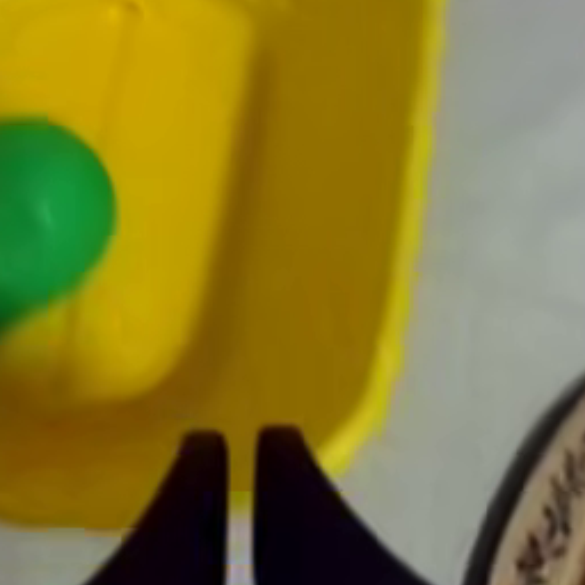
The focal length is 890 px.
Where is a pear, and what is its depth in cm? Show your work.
Pixel: (7, 227)
Endpoints: (6, 119), (19, 322)
Span in the image = √((19 − 6)² + (322 − 119)²) = 203 px
Actual span ≈ 7.0 cm
Depth = focal length × actual span ÷ span in the image = 890 × 7.0 ÷ 203 = 30.7 cm
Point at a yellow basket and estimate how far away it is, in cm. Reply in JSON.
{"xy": [396, 154], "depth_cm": 26.4}
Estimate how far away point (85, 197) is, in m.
0.29
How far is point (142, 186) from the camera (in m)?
0.35
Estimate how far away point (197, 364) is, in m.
0.34
